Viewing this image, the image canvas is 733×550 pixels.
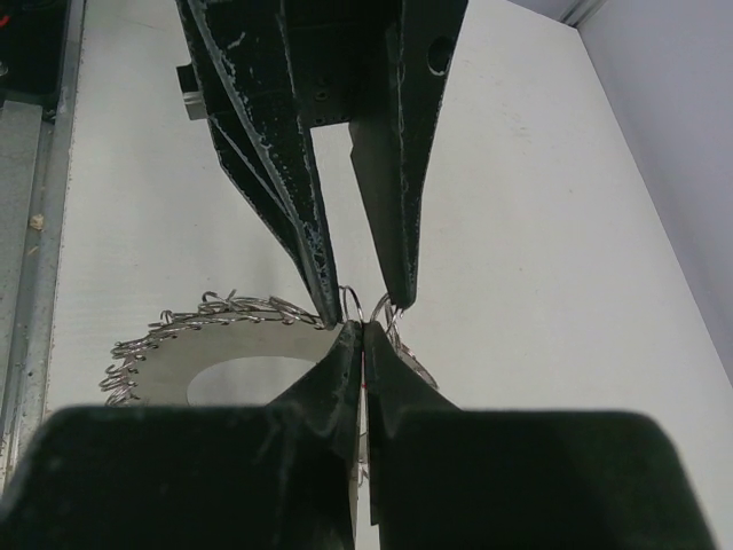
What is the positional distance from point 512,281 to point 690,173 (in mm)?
371

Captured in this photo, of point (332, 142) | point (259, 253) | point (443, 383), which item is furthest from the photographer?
point (332, 142)

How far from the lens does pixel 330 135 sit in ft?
1.367

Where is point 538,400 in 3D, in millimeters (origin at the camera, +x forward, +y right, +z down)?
(401, 154, 110)

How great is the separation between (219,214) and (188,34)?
0.228 meters

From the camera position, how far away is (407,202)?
134mm

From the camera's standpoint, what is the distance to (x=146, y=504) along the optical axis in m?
0.030

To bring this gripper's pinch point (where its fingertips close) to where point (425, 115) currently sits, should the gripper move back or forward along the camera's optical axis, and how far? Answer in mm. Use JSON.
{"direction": "back", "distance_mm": 25}

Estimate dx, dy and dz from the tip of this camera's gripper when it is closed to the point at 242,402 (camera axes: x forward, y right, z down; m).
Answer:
(0.141, -0.081, 0.064)

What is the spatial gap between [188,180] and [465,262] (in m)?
0.254

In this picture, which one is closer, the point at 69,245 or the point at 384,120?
the point at 384,120

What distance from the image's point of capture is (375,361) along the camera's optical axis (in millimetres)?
105

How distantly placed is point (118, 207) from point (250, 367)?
0.470 feet

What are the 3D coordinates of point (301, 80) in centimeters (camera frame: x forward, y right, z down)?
(14.8, -2.2, -6.6)

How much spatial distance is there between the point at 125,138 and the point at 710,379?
2.157 feet

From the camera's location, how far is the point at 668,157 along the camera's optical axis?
0.633 m

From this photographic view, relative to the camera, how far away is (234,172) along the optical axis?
16.0 cm

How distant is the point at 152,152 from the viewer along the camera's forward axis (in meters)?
0.333

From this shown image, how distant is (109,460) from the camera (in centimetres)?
3.2

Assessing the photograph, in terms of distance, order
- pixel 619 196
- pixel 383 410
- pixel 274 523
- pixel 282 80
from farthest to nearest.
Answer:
pixel 619 196 → pixel 282 80 → pixel 383 410 → pixel 274 523

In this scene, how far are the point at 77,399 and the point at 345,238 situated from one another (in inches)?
8.63

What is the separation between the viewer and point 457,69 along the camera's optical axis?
0.549m

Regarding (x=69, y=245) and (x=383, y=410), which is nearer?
(x=383, y=410)

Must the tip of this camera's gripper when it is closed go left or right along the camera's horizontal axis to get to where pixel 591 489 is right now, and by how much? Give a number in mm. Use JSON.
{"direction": "right", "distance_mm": 17}

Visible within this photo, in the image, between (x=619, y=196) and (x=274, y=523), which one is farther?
(x=619, y=196)

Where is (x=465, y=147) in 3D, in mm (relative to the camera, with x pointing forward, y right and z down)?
(495, 108, -146)

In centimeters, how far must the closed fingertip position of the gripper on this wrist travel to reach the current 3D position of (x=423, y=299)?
24.4
